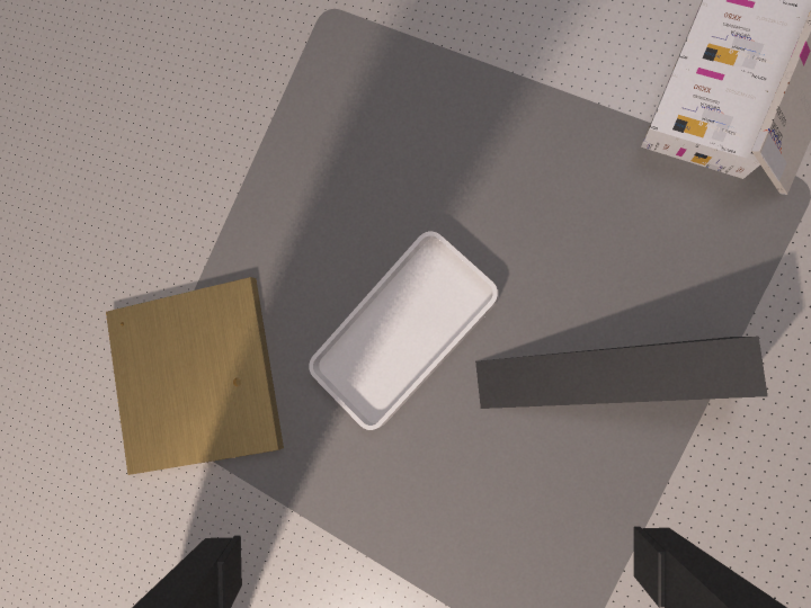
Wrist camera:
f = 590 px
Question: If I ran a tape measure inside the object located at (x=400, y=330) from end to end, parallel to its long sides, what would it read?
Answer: about 0.162 m

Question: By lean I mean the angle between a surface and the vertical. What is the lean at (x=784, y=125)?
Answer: about 33 degrees

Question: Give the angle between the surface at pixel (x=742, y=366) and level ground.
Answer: about 18 degrees

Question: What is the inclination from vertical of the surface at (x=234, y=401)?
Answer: about 90 degrees

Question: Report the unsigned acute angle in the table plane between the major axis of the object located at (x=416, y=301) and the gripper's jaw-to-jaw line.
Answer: about 46 degrees

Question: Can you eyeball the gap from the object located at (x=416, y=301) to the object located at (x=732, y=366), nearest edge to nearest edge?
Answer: about 0.020 m

